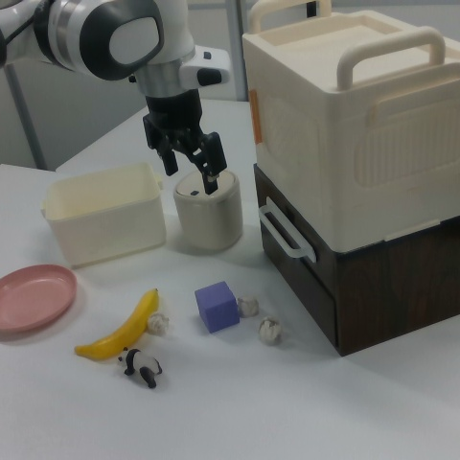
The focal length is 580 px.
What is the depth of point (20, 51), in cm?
70.9
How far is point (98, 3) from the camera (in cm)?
64.9
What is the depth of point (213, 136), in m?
0.81
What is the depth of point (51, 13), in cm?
67.8
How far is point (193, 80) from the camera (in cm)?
76.8
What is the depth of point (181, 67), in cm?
75.2
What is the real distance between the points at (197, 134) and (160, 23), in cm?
17.5
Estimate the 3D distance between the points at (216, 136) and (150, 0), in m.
0.20
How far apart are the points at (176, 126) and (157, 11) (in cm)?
16.4
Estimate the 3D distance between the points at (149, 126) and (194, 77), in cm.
14.9
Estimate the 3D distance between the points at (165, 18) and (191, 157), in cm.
20.4
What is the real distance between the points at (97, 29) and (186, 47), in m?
0.14
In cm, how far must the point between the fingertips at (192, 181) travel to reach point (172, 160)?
4.9
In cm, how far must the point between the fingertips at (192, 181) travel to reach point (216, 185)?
5.6
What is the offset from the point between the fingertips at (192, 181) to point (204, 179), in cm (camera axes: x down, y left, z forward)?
0.1, -2.2, -5.2
